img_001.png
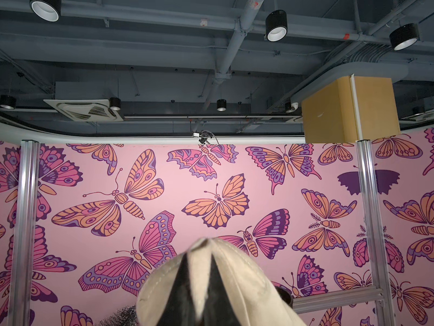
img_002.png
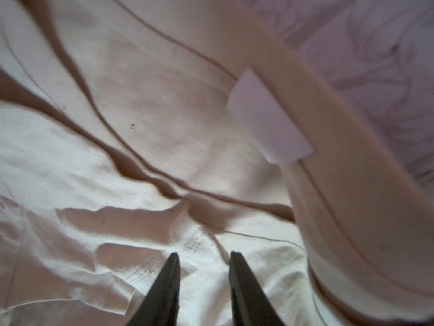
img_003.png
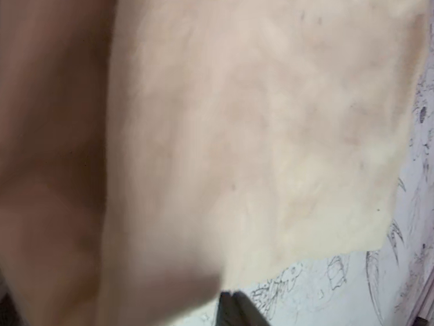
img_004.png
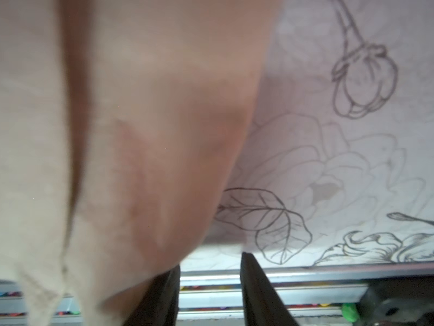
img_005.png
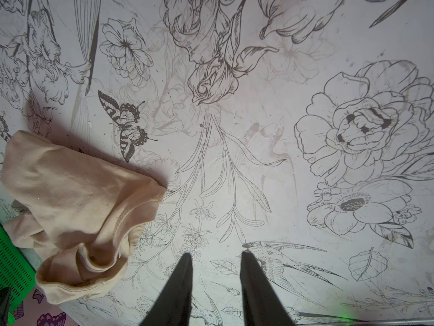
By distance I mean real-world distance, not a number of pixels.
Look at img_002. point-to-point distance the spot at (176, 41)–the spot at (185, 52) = 4 mm
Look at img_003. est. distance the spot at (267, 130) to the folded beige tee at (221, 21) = 36 mm
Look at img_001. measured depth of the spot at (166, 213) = 624 mm
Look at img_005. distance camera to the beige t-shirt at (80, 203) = 244 mm
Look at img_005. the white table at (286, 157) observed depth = 197 mm
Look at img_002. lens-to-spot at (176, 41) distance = 61 mm
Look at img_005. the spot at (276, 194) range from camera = 220 mm
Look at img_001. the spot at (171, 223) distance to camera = 625 mm
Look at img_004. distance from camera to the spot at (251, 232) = 96 mm
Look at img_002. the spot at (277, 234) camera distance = 110 mm
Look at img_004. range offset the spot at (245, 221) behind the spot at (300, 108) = 28 mm
